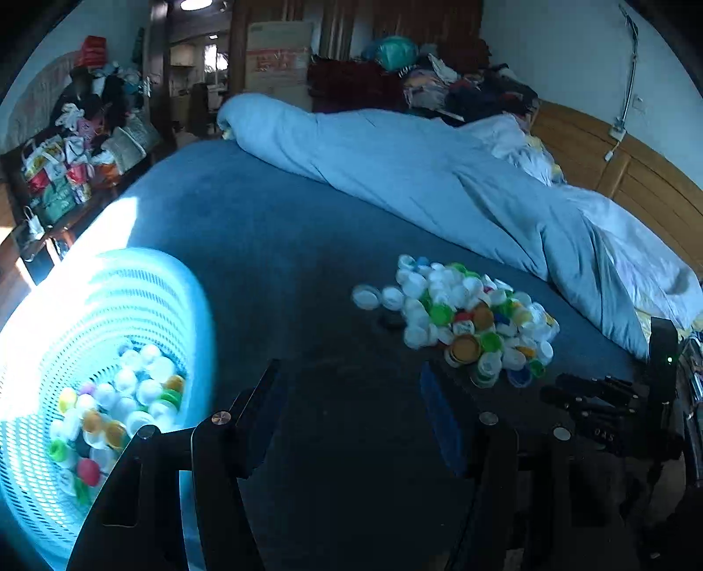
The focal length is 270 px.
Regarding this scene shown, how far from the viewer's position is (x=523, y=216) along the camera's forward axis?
0.47 m

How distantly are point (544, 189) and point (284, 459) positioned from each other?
0.82 metres

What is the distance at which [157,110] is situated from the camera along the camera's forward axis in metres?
1.32

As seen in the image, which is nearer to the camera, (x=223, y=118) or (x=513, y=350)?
(x=513, y=350)

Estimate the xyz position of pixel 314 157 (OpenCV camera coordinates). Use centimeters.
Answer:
(-10.1, -39.5, 68.4)

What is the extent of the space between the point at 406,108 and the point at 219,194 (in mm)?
1405

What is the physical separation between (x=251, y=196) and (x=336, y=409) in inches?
20.94

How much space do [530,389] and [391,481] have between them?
233 millimetres

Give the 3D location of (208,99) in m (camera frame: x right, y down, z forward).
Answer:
(-2.195, -3.058, 2.897)

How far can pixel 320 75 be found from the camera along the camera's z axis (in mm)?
1142

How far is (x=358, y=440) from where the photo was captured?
23.4 centimetres

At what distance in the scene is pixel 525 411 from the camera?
10.68 inches

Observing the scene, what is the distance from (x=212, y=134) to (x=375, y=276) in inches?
164.25

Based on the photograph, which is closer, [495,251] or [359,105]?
[495,251]

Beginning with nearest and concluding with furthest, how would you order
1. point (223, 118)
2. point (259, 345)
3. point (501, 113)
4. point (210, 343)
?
1. point (210, 343)
2. point (259, 345)
3. point (223, 118)
4. point (501, 113)

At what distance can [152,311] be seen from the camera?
0.25 metres

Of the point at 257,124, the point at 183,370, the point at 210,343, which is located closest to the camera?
the point at 210,343

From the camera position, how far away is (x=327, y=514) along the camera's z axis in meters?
0.18

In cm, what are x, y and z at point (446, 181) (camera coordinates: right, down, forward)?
(24.8, -30.0, 62.1)

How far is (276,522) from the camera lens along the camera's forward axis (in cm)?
16.4

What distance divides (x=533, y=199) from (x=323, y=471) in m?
0.71

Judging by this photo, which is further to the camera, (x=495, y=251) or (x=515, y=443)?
(x=495, y=251)

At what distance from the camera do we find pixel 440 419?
86 millimetres
